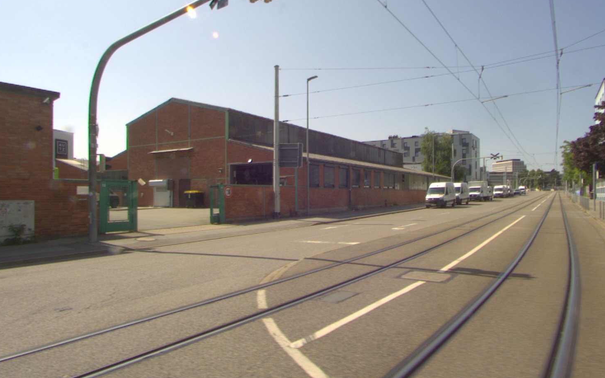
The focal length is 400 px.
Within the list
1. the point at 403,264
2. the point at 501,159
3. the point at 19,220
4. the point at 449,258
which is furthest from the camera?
the point at 501,159

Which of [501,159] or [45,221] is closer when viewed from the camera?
[45,221]

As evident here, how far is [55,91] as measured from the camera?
14.7 meters

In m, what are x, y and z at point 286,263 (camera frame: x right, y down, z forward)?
(-0.38, 1.64, 9.34)

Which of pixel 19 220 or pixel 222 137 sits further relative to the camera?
pixel 222 137

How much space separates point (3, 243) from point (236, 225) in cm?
981

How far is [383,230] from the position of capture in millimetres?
18385

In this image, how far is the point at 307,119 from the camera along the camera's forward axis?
27996 millimetres

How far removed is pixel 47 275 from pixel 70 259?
2.87 m

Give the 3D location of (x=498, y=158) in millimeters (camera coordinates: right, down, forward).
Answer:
(27943, -4203, 56593)

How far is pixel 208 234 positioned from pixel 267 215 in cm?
782

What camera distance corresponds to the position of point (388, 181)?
4225 cm

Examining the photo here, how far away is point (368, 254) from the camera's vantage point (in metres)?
10.1

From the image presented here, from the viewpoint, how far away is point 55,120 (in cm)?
1490

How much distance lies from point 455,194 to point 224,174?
85.5 ft

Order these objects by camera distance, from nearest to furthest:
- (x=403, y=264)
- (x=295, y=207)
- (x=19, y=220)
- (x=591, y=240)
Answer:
(x=403, y=264), (x=591, y=240), (x=19, y=220), (x=295, y=207)

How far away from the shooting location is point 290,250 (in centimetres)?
1177

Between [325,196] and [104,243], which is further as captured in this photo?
[325,196]

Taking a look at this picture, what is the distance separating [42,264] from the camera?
10.6 metres

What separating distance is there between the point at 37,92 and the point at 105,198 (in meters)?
4.27

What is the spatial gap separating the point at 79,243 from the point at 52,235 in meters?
1.84

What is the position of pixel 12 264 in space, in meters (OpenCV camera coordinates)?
(-7.41, 1.85, 10.70)

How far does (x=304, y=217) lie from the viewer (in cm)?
2722
